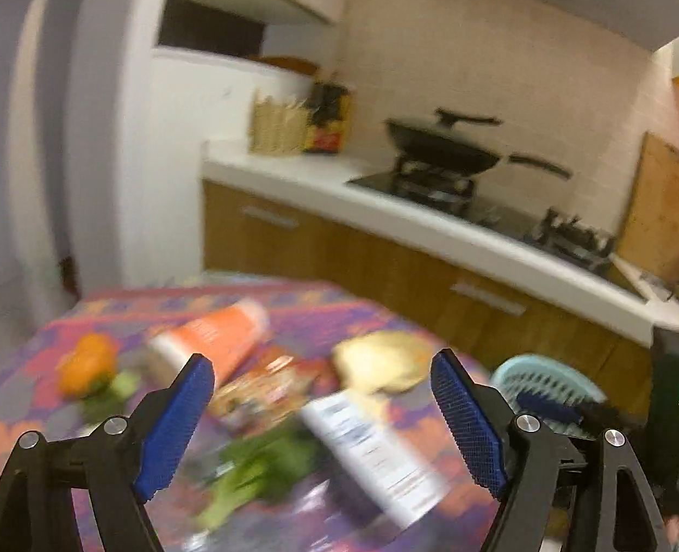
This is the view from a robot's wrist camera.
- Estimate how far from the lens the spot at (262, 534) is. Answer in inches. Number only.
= 7.5
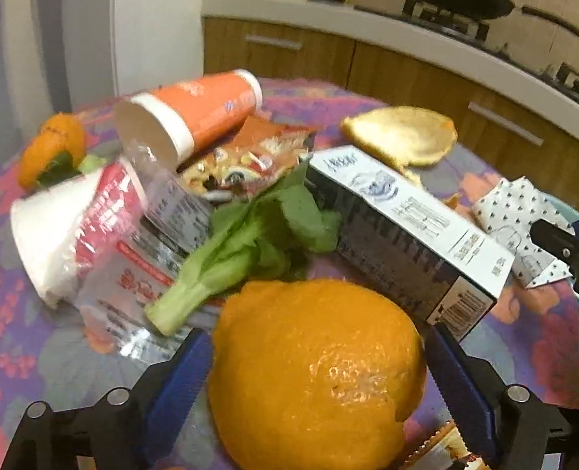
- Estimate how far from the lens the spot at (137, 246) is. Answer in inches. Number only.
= 5.7
